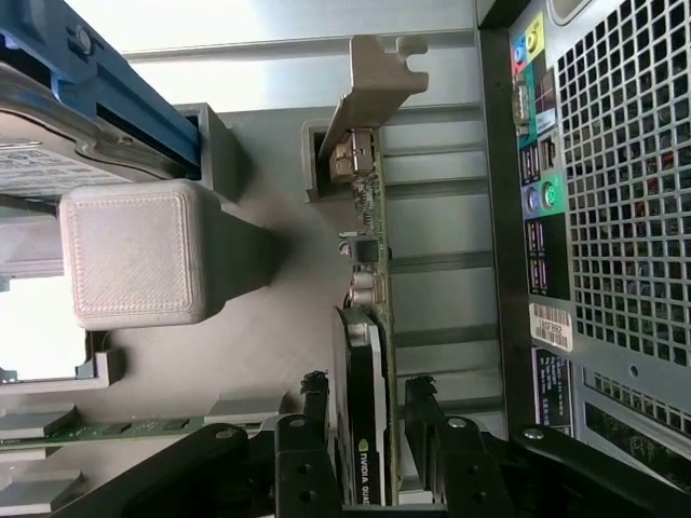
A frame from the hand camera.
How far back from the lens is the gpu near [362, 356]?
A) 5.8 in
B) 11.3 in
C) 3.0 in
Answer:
A) 5.8 in
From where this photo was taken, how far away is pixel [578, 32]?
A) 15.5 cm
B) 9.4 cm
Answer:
A) 15.5 cm
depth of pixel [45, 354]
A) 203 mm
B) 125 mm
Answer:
A) 203 mm
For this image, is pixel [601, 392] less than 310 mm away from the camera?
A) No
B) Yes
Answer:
B) Yes
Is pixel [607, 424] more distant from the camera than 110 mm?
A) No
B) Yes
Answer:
B) Yes
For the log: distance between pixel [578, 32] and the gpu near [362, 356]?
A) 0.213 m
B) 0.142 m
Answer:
B) 0.142 m
